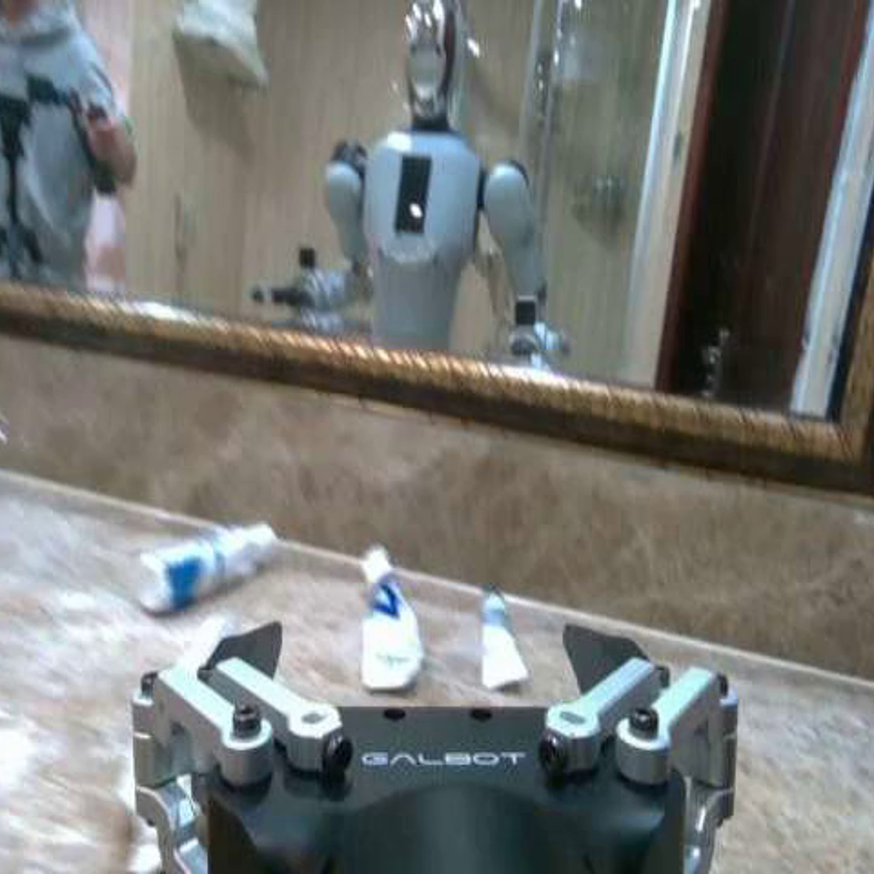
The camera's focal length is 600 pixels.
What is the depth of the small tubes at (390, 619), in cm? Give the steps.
Actual size ≈ 4.8 cm
Edge pixels: (363, 619), (417, 619)
Size in pixels = 417 - 363 = 54 px
Distance = focal length × actual size / size in pixels = 600 × 4.8 / 54 = 53.3 cm
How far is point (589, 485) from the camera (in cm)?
58.7
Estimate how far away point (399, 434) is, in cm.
61.9
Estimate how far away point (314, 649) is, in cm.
48.8
